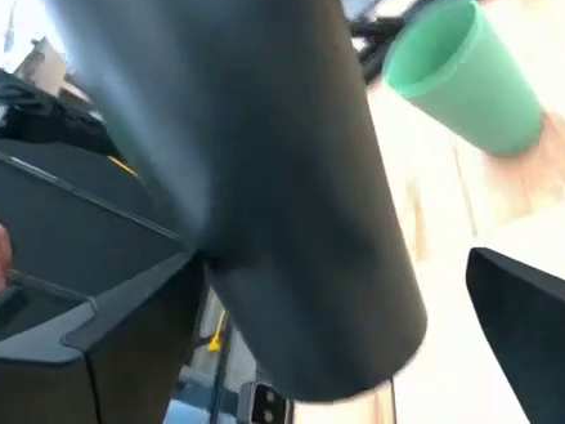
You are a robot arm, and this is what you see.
Own-frame vertical end effector shift toward the green cup at 451,68:
Up
horizontal and vertical end effector correction for the tall black cup at 210,52:
Left: 2.8 centimetres / up: 5.3 centimetres
side shift to align with the green cup at 451,68:
Right: 9.6 centimetres
end effector to the green cup at 451,68 axial:
19.9 centimetres
